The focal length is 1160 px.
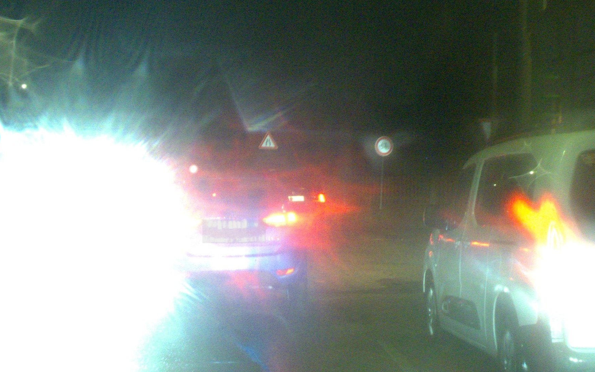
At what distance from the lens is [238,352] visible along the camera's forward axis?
12.4 m

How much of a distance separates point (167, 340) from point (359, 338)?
2.05 m

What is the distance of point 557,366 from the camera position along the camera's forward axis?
635 cm

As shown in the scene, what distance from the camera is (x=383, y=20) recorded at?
132ft

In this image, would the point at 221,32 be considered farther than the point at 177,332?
Yes

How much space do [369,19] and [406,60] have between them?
171 centimetres

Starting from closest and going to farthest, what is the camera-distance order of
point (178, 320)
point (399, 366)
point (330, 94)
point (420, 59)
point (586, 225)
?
point (586, 225), point (399, 366), point (178, 320), point (420, 59), point (330, 94)

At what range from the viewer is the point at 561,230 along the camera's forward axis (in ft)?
20.9

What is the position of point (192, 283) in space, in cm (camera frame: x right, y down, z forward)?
(-114, 105, 1246)

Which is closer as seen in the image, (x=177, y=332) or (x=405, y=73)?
(x=177, y=332)

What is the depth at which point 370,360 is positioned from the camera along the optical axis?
35.4 feet

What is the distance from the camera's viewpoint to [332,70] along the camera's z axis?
35.5m

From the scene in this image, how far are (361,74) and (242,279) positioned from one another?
24.0 metres

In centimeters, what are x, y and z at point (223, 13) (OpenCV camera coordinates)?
(-257, -593, 3999)

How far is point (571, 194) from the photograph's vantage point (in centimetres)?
646

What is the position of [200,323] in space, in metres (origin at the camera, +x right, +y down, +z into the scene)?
(-1.04, 1.48, 12.45)

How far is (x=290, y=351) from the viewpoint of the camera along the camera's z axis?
40.7 ft

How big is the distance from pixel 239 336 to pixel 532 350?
6.52 meters

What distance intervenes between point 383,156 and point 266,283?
23.9m

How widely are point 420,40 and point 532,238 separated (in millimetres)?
30038

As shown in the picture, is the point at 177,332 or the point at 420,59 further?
the point at 420,59

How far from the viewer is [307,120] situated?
49785mm

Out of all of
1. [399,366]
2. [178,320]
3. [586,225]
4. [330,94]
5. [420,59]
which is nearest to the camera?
[586,225]
